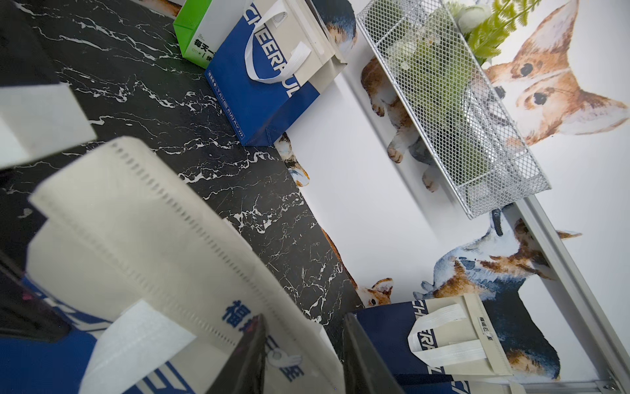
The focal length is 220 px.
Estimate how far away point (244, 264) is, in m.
0.09
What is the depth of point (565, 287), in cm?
40.9
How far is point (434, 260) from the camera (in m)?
0.54
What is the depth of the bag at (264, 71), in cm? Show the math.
Physical size ≈ 26.4 cm
Edge pixels: (225, 113), (316, 16)
Apparent size = √((316 − 225)² + (113 − 16)²) = 133 px
Depth = focal length × physical size / apparent size = 220 × 26.4 / 133 = 43.7 cm
